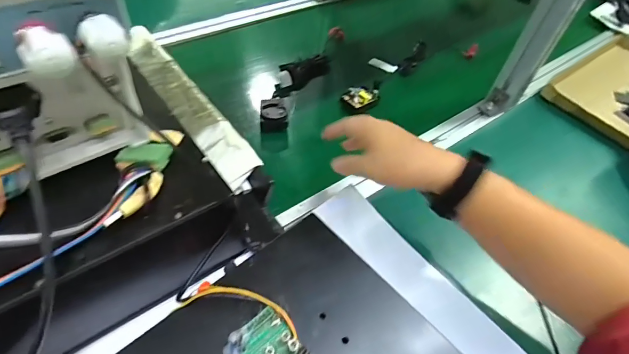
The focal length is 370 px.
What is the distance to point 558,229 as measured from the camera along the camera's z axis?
11.84 inches

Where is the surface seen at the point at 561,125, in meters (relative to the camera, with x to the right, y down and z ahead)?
(0.403, -0.084, 0.599)

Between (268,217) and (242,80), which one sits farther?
(242,80)

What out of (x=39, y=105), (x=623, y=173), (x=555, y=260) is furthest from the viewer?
(x=623, y=173)

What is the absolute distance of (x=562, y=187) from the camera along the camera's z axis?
1.901 ft

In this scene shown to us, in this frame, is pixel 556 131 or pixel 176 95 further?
pixel 556 131

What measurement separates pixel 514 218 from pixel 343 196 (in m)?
0.191

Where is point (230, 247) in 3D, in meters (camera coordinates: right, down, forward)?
(-0.087, 0.072, 0.378)

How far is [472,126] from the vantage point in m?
0.595

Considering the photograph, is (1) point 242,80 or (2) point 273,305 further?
(1) point 242,80

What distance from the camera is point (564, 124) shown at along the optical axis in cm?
59.8

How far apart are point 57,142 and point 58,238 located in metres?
0.090

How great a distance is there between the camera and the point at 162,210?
29.9 cm

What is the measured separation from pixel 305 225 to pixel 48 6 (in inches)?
10.04

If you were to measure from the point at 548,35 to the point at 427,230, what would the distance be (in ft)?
1.102

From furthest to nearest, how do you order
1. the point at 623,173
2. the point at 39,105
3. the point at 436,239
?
the point at 623,173 → the point at 436,239 → the point at 39,105

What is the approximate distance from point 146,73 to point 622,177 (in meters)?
0.699

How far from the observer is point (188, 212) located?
11.78 inches

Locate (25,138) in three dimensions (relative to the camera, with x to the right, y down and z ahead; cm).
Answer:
(-18.3, -2.4, 23.1)

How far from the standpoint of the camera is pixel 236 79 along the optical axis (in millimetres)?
861

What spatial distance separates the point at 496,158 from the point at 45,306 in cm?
67.3

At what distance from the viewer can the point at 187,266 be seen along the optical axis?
37.3 centimetres

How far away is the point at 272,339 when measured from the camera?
285mm
